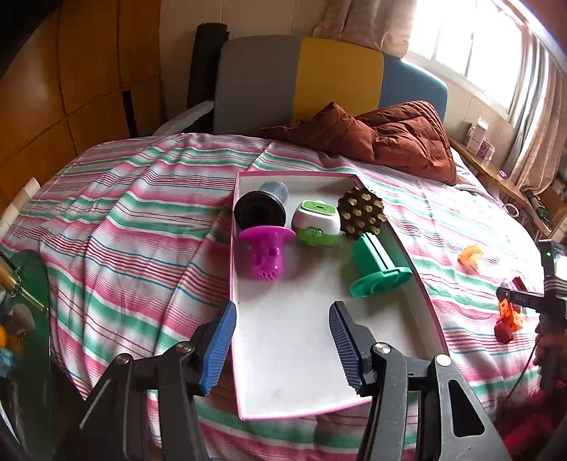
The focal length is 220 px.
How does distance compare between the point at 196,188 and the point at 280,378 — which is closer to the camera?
the point at 280,378

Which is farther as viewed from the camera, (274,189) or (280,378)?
(274,189)

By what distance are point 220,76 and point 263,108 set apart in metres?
0.278

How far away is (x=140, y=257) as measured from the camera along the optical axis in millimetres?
228

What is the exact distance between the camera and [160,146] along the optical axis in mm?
418

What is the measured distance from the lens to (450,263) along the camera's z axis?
26.1 cm

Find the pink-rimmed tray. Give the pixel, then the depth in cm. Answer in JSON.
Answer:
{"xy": [422, 295], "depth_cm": 18.9}

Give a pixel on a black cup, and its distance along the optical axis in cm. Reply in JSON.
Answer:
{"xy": [260, 212], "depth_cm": 23.2}

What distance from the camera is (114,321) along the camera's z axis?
170 millimetres

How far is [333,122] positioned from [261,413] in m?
0.471

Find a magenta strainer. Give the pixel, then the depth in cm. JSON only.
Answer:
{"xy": [265, 250], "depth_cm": 20.2}

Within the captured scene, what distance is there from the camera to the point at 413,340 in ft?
0.587

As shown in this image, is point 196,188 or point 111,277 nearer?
point 111,277

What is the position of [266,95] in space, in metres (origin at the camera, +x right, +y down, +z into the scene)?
(-0.068, -0.681, 0.799)

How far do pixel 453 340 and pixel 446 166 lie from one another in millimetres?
477

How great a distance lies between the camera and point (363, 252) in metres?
0.219

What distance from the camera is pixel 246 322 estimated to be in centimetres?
18.8

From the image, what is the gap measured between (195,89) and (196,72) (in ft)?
0.340

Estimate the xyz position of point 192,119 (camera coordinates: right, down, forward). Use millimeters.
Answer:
(-358, -518, 716)

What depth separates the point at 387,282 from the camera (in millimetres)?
199
